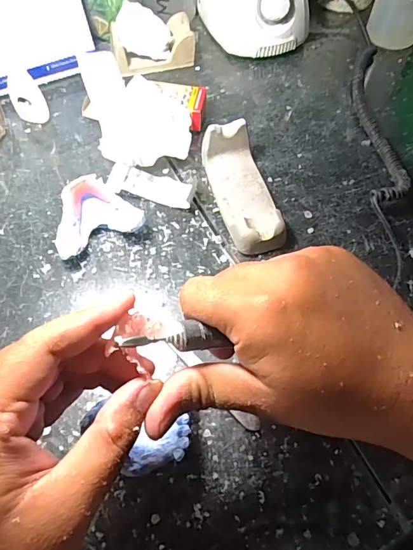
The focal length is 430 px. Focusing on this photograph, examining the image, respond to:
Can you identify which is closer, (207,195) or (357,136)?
(207,195)

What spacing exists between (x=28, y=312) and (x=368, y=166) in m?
0.340

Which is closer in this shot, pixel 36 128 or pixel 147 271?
pixel 147 271

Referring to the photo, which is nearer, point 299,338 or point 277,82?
point 299,338

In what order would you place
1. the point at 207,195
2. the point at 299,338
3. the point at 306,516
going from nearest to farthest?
the point at 299,338 → the point at 306,516 → the point at 207,195

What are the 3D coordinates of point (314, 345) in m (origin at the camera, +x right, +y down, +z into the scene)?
(0.050, 0.033, 0.199)

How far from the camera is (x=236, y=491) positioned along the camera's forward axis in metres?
0.278

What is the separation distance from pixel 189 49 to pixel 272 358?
40.4 cm

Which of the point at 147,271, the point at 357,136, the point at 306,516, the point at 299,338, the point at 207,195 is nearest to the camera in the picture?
the point at 299,338

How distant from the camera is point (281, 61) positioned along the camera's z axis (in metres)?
0.503

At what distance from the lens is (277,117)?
17.88 inches

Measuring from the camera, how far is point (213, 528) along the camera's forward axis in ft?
0.876

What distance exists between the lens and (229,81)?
1.587ft

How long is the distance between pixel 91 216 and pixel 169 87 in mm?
165

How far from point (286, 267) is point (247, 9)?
37.5 centimetres

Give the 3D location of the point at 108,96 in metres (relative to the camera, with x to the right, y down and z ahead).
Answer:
(-0.094, -0.173, 0.414)

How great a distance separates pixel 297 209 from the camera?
1.296 feet

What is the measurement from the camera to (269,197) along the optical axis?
1.280 feet

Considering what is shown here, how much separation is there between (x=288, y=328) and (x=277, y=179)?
0.243 metres

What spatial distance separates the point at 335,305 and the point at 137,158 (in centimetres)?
25.9

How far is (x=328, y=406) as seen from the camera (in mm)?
205

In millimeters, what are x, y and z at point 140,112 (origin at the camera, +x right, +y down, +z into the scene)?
(-62, -154, 406)

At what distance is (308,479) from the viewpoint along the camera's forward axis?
11.10 inches
